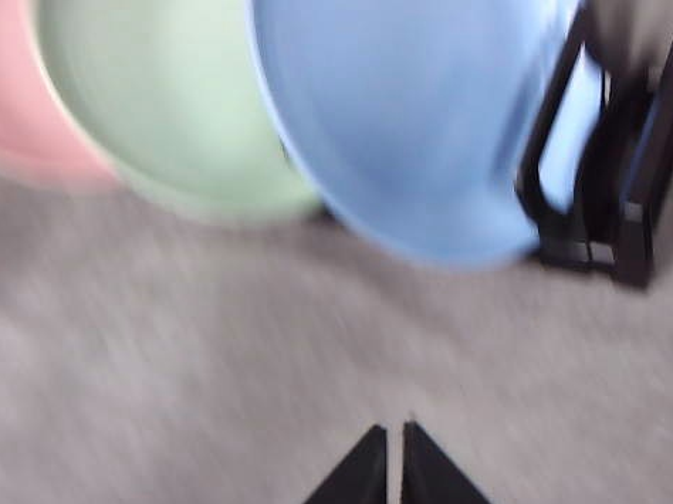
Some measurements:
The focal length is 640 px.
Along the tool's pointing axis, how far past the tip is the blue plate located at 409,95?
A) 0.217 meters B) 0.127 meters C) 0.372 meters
A
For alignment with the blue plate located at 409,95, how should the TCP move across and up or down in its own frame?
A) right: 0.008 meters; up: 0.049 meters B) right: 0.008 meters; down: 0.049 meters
A
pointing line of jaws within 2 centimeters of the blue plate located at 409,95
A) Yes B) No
B
